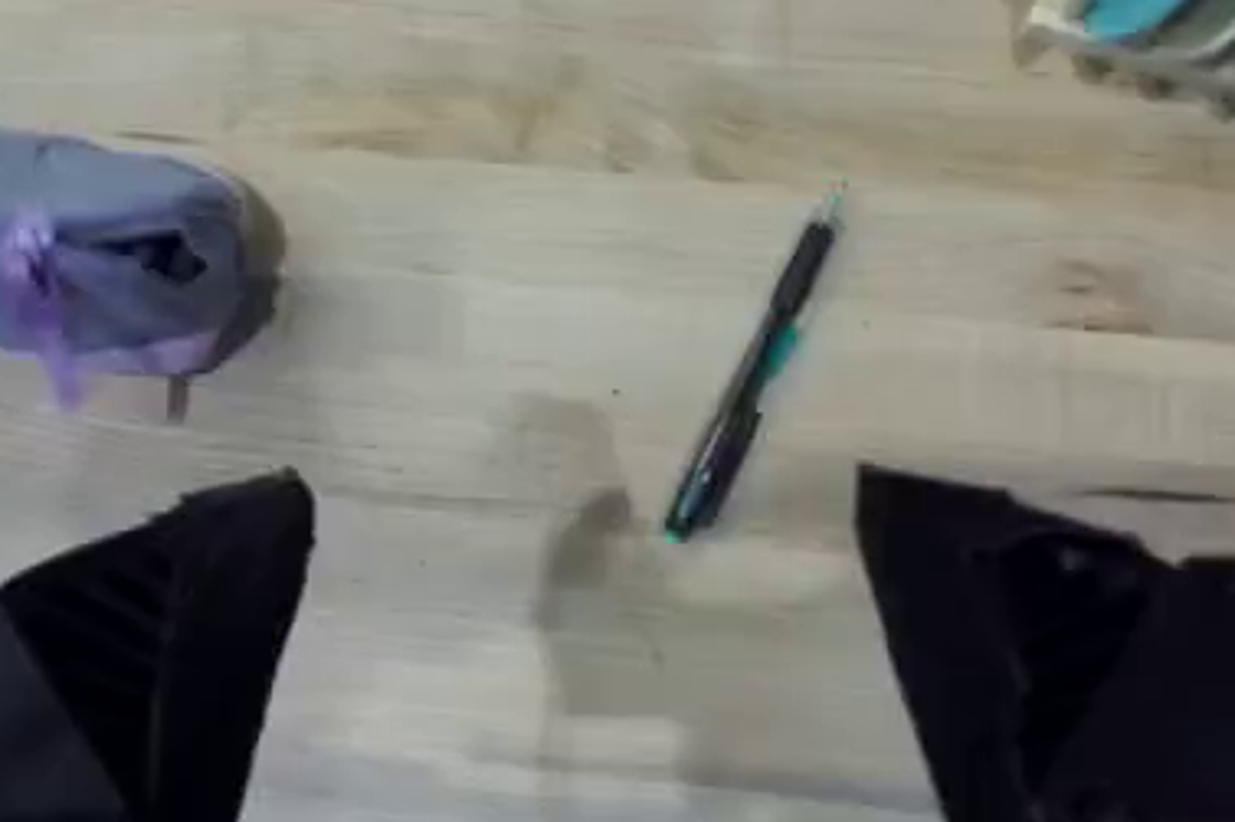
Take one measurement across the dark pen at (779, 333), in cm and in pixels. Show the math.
Physical size ≈ 14.3 cm
Edges: (680, 538), (844, 199)
Apparent size = √((844 - 680)² + (538 - 199)²) = 377 px
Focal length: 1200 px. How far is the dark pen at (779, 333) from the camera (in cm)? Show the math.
Distance = focal length × physical size / apparent size = 1200 × 14.3 / 377 = 45.5 cm
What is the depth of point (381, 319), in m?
0.464
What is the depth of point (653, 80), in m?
0.466
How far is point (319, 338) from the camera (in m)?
0.465
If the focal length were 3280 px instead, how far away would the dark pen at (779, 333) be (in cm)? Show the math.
Distance = focal length × physical size / apparent size = 3280 × 14.3 / 377 = 124.4 cm
